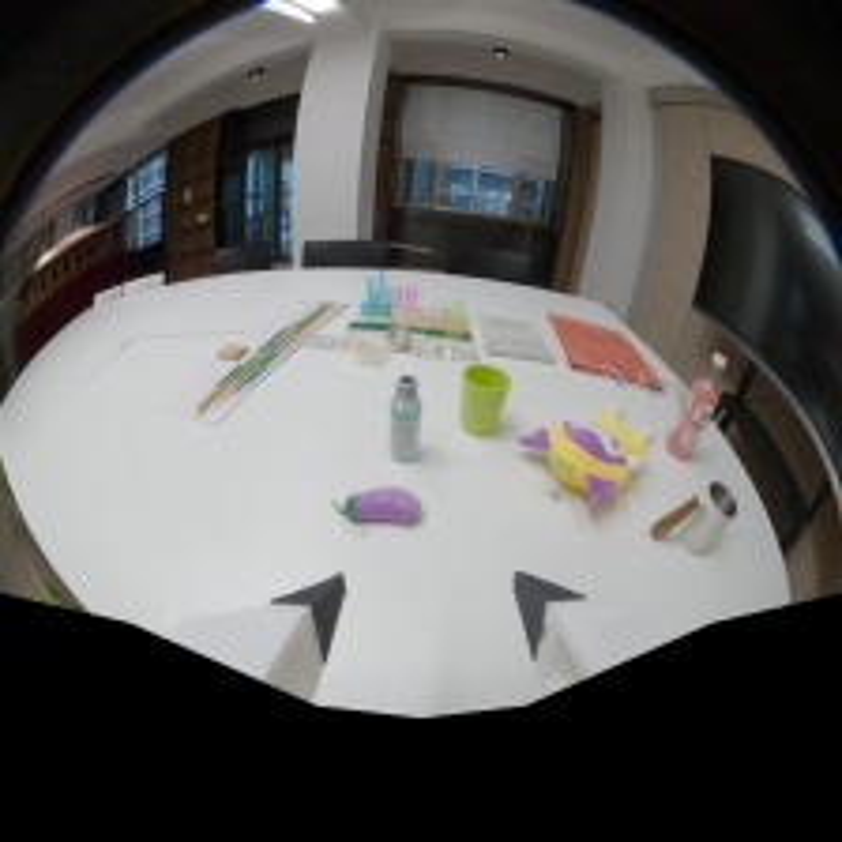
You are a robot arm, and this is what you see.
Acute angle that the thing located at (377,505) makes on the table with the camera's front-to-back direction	86 degrees
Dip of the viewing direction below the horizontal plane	39 degrees
